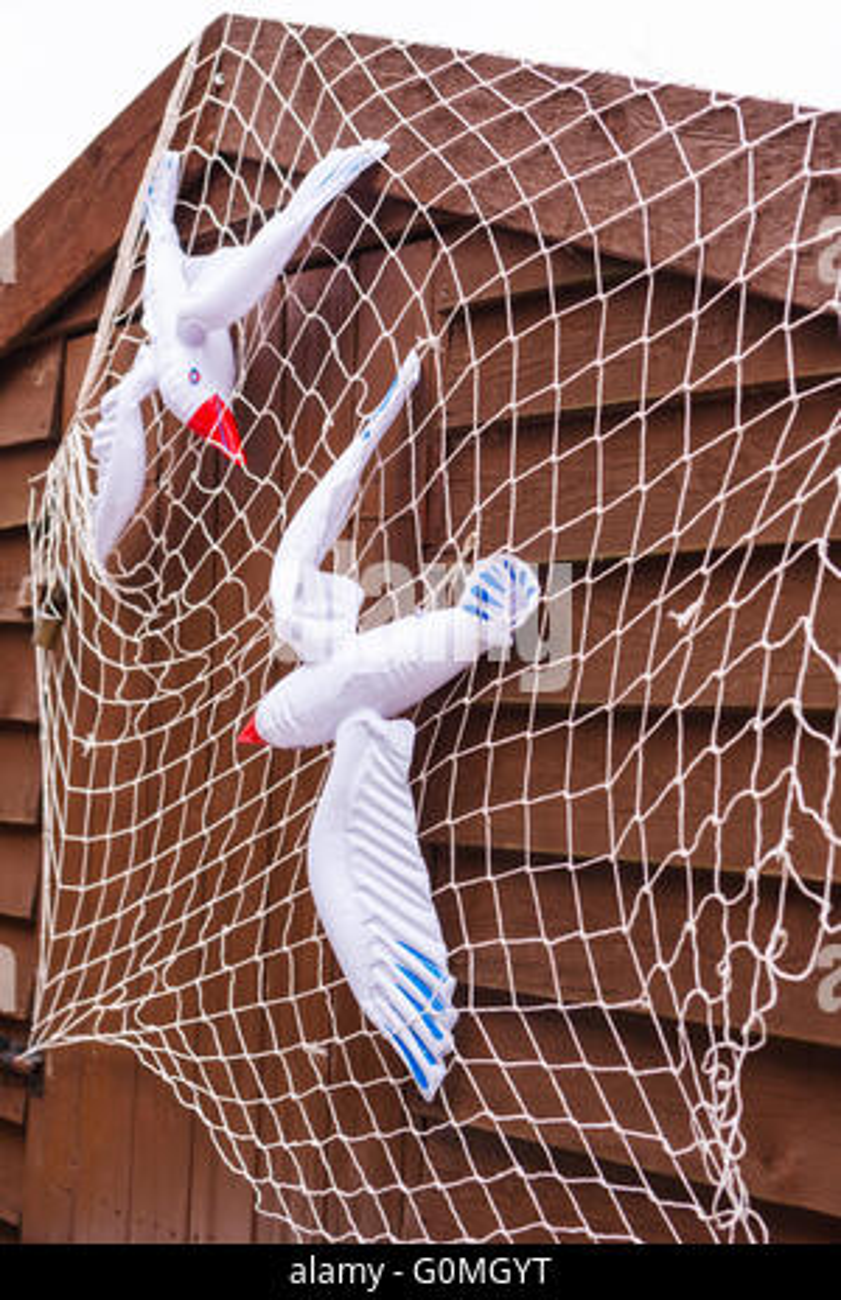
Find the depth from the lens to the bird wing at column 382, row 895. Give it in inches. 99.0in
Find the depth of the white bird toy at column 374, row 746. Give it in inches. 99.1in
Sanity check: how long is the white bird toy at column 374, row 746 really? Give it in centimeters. 79.4cm
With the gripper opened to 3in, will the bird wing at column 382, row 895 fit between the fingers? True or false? false
